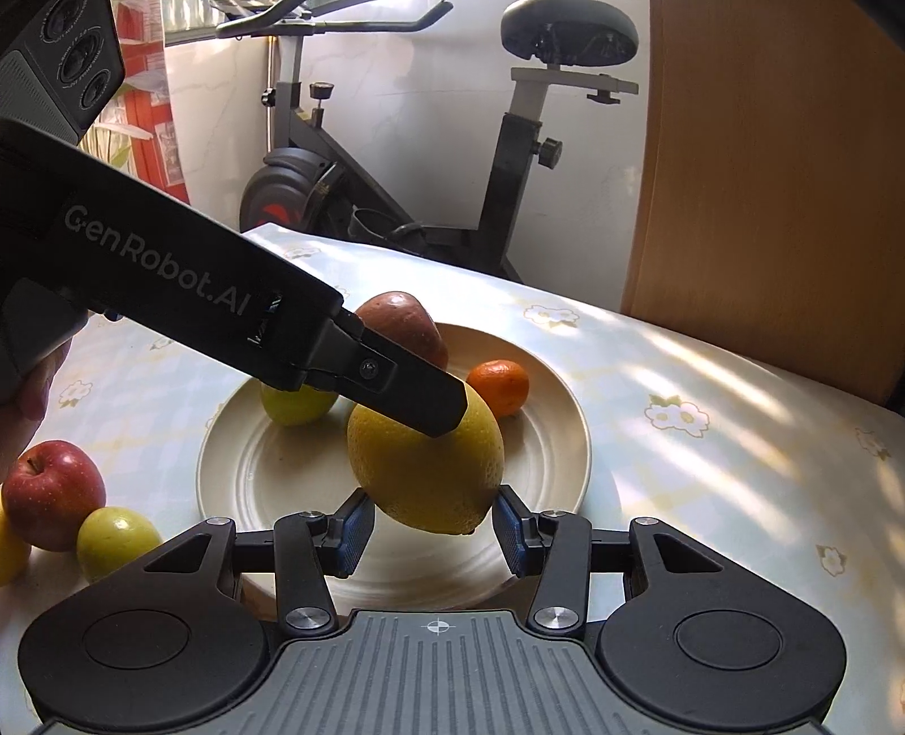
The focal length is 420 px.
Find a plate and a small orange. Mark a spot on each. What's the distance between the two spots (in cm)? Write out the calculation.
Plate: pixel (262, 470), depth: about 21.3 cm
Small orange: pixel (501, 381), depth: about 21.7 cm
Difference in the image plane: about 13.6 cm
Depth difference = 21.7 - 21.3 = 0.4 cm
Straight-line distance = sqrt(difference in the image plane^2 + depth difference^2) = sqrt(13.6^2 + 0.4^2) = 13.6 cm
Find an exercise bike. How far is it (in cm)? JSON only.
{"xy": [312, 187], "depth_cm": 85.3}
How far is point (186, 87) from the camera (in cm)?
79.8
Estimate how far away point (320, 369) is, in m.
0.09
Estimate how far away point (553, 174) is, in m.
0.85
